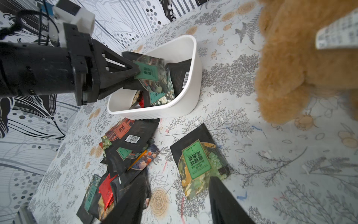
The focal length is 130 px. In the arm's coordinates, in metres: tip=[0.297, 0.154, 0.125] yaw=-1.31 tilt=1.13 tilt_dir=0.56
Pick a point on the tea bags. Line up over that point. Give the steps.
Tea bags: pixel (134, 143)
Where the gripper would land: (220, 191)
Error right in the picture ≈ -0.157 m
Error up in the picture ≈ 0.082 m
Picture right, in the arm's axes = (cos(yaw), sin(yaw)) = (cos(-1.31), sin(-1.31)) = (0.258, -0.966)
Picture up, in the arm's axes = (-sin(yaw), cos(yaw)) = (0.966, 0.258)
Move = error right × picture right + error up × picture up = -0.157 × (0.258, -0.966) + 0.082 × (0.966, 0.258) = (0.039, 0.173) m
New position = tip + move = (0.297, 0.154) + (0.039, 0.173) = (0.336, 0.327) m
Distance to move = √(0.039² + 0.173²) = 0.177 m
Lined up before the move (within 0.02 m)? 0.177 ≥ 0.02, so no
